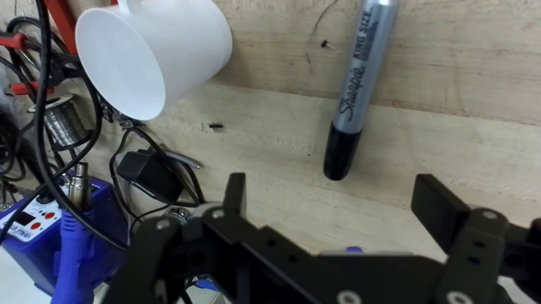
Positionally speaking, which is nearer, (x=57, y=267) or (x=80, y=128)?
(x=80, y=128)

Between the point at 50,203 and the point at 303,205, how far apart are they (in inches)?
15.59

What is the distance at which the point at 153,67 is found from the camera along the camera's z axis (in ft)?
0.61

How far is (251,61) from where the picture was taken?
0.827 ft

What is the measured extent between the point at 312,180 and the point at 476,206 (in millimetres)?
132

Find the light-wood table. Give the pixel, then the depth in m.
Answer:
(456,139), 0.215 m

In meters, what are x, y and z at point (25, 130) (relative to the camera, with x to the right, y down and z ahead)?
(-0.348, -0.031, 0.437)

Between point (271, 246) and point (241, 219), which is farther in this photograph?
point (241, 219)

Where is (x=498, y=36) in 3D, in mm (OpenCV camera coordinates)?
(126, -65, 173)

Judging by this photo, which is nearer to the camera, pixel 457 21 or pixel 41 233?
pixel 457 21

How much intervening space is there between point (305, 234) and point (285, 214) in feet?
0.11

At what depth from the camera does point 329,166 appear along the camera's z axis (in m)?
0.26

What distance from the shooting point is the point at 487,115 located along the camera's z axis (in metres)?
0.20

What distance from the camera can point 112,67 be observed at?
0.664 feet

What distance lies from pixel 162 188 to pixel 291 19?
0.25 metres

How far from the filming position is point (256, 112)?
28.0 cm

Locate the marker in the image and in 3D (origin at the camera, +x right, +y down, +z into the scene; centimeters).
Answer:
(359, 80), at (5.5, -4.7, 20.0)

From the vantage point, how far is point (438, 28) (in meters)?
0.18

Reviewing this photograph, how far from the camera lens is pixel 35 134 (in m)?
0.34
